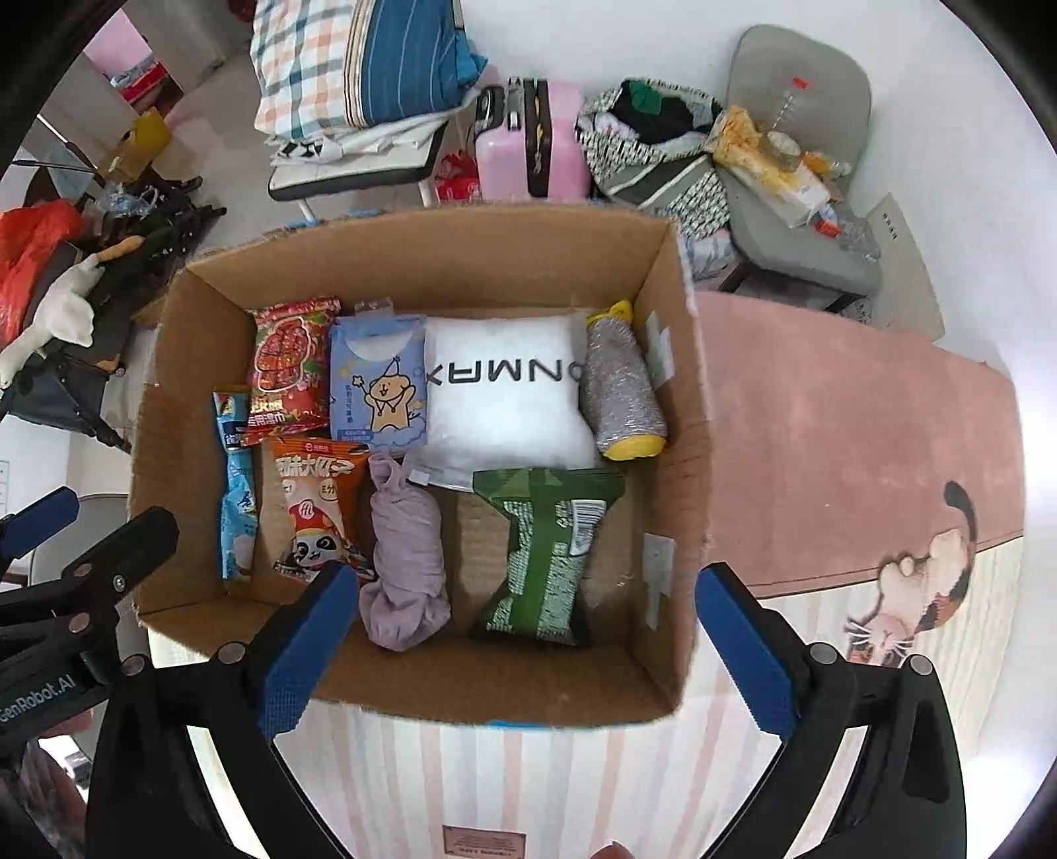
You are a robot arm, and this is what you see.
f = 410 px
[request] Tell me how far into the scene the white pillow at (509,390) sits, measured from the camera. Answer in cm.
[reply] 21.5 cm
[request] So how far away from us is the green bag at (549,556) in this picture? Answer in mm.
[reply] 199 mm
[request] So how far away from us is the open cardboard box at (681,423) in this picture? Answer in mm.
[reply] 189 mm
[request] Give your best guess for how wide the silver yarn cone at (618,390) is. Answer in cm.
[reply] 4.0 cm
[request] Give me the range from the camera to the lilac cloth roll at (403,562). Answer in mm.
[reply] 225 mm
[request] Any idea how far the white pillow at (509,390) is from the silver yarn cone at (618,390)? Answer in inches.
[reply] 2.3 in
